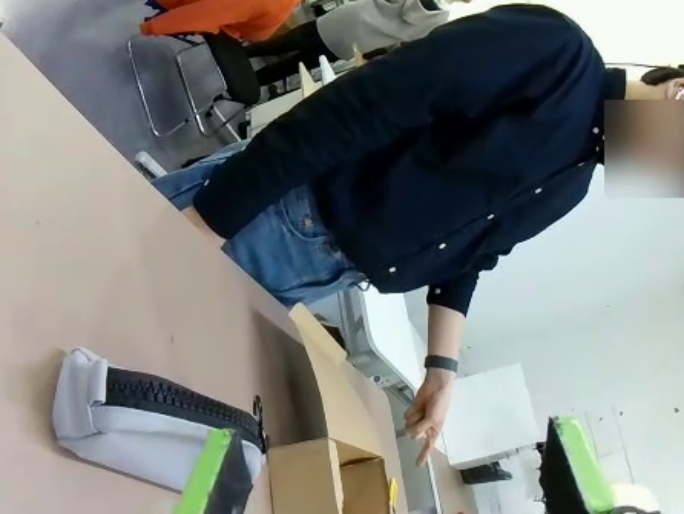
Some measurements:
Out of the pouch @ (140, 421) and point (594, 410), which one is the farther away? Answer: point (594, 410)
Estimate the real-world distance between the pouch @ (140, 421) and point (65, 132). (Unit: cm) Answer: approximately 28.2 centimetres
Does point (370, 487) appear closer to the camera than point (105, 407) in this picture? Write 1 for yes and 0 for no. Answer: 0
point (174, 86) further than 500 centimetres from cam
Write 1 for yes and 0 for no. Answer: 0
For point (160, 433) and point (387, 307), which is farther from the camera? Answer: point (387, 307)
